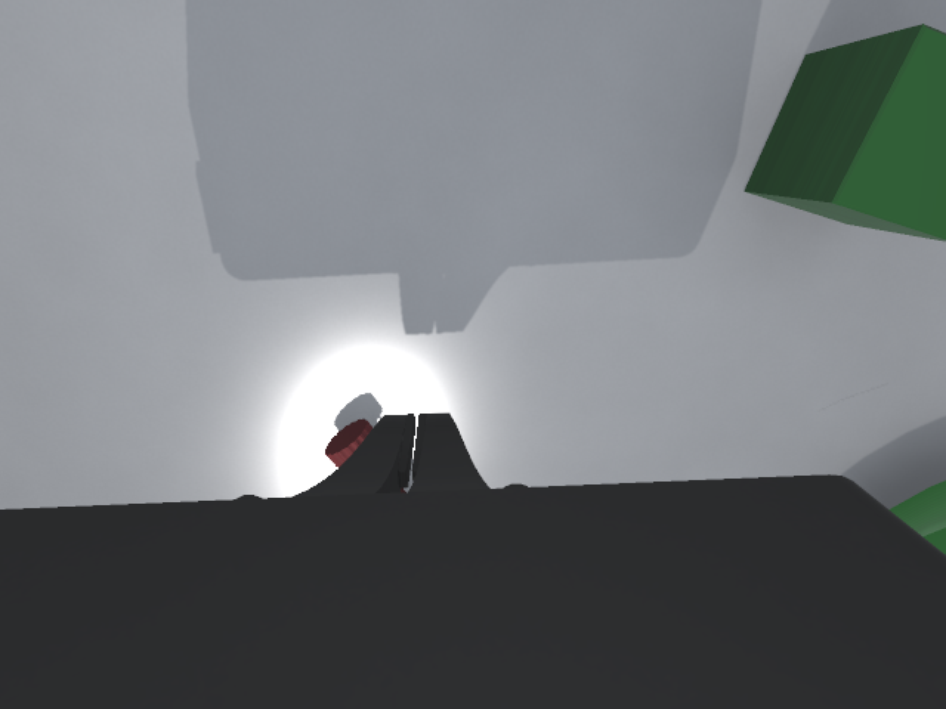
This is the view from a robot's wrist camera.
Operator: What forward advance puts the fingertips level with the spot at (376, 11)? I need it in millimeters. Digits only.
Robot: 23
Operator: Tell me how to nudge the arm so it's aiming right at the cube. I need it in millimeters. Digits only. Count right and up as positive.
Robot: 88, 62
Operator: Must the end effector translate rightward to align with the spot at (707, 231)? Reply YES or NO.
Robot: YES
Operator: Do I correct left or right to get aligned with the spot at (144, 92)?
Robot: left
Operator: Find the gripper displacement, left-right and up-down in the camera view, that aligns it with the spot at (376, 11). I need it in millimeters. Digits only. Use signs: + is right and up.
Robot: -7, 88
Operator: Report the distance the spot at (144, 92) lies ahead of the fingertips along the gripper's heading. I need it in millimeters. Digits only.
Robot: 21
